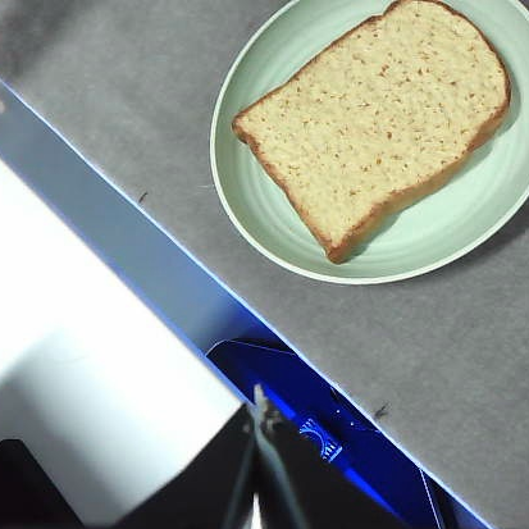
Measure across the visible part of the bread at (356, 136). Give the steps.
Actual size ≈ 13.9 cm
Edges: (284, 191), (486, 39)
Apparent size = √((486 − 284)² + (191 − 39)²) = 253 px
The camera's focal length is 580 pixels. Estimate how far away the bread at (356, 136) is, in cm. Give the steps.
Distance = focal length × actual size / apparent size = 580 × 13.9 / 253 = 31.9 cm
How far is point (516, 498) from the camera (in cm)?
29.2
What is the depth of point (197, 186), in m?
0.39
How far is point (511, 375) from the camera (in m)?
0.30
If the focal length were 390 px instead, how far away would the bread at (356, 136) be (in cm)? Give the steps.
Distance = focal length × actual size / apparent size = 390 × 13.9 / 253 = 21.4 cm
